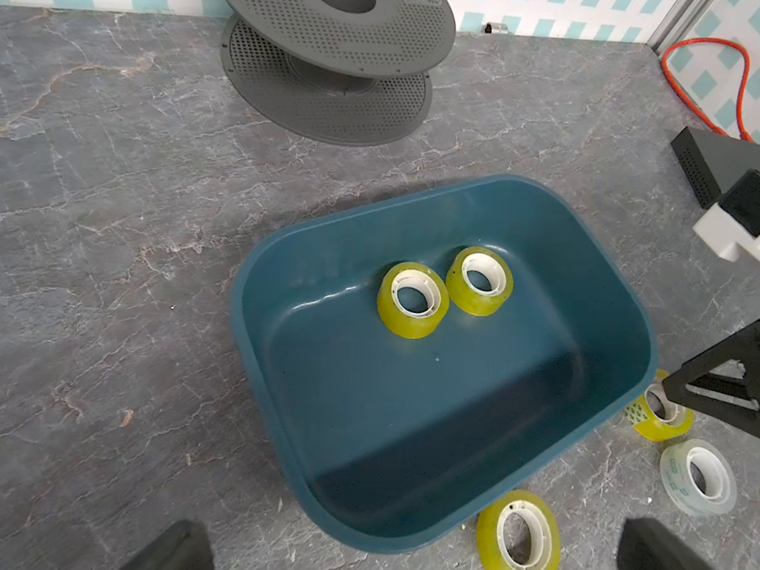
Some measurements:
The vertical direction in the picture that takes the white roll at (712, 501) to the yellow roll at (481, 260) is up.
From the white roll at (712, 501), the spot where the grey spool at (335, 108) is lies, in the camera's frame, 27.2cm left, 28.9cm up and 9.0cm forward.
Sideways direction for the yellow roll at (481, 260) to reach alignment with the gripper, in image terms: left.
